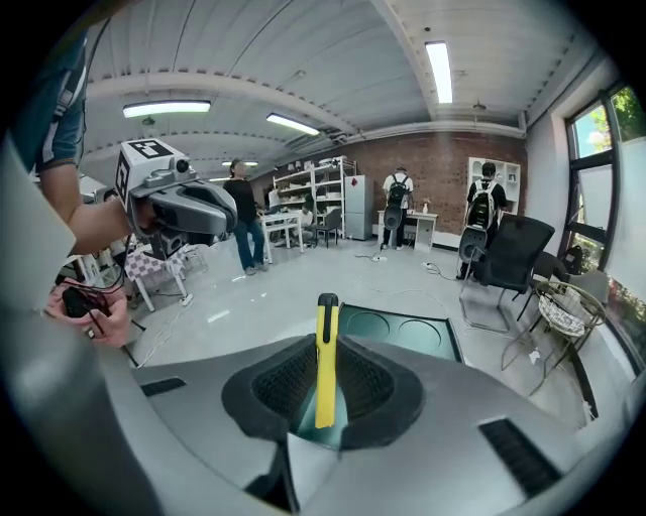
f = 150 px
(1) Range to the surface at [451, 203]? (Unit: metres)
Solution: 2.75m
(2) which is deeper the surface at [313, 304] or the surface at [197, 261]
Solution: the surface at [197, 261]
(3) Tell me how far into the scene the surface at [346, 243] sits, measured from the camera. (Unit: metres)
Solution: 3.78m
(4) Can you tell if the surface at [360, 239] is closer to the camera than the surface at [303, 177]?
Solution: yes
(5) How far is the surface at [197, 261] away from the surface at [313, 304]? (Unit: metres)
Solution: 3.38m
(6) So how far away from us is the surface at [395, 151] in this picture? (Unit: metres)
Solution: 3.13m
